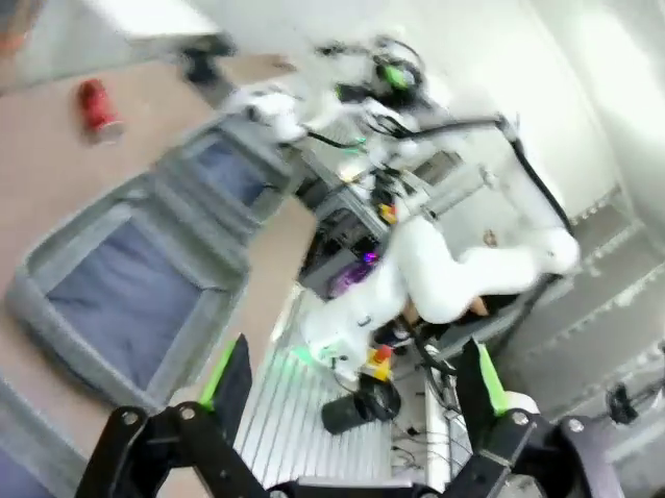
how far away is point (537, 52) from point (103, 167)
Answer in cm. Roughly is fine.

350cm

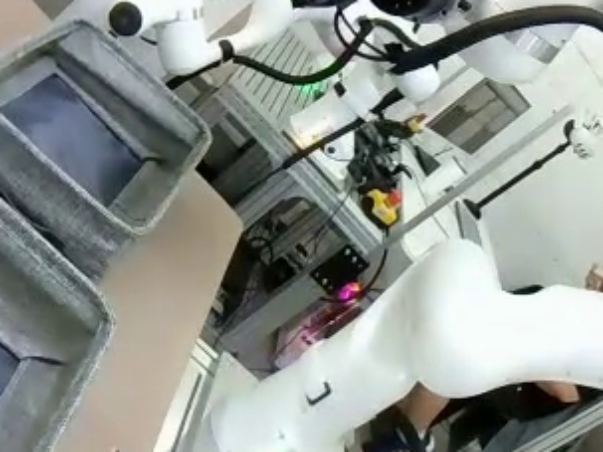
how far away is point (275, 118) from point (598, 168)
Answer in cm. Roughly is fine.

213cm

